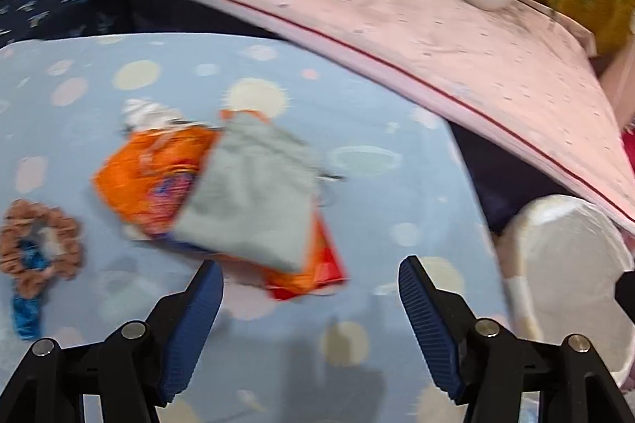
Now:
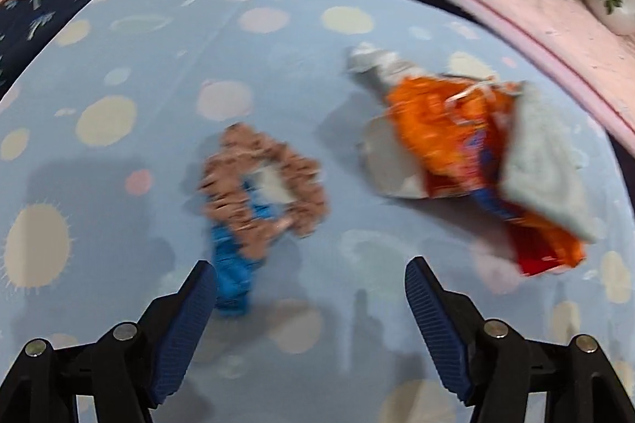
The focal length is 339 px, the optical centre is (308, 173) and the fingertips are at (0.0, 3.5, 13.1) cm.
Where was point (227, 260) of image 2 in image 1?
[18, 301]
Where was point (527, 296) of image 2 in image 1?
[283, 321]
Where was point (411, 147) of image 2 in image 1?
[110, 202]
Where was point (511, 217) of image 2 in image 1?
[207, 253]
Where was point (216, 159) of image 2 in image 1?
[2, 229]
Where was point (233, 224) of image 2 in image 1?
[12, 275]
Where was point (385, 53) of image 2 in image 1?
[146, 106]
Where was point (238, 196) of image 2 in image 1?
[13, 255]
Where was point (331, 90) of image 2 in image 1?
[103, 150]
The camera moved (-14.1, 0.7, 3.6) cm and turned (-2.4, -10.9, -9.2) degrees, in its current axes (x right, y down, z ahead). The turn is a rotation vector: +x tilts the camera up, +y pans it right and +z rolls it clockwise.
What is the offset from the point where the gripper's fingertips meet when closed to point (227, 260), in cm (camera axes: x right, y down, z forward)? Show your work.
Match in image 1: (18, 301)
Lens distortion: too large to triangulate
Depth ≈ 16.2 cm
Right of the camera ≈ -4.1 cm
Down from the camera ≈ 4.4 cm
From the fingertips = (right, down, depth) − fingertips = (-4.1, 4.4, 16.2) − (0.0, 3.5, 13.1) = (-4.1, 0.9, 3.1) cm
Would closing now pinch that exact spot? no
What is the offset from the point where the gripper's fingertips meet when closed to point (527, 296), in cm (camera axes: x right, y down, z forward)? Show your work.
Match in image 1: (283, 321)
Lens distortion: too large to triangulate
Depth ≈ 18.4 cm
Right of the camera ≈ 14.9 cm
Down from the camera ≈ 8.4 cm
From the fingertips = (right, down, depth) − fingertips = (14.9, 8.4, 18.4) − (0.0, 3.5, 13.1) = (14.9, 4.9, 5.3) cm
Would closing now pinch that exact spot? no
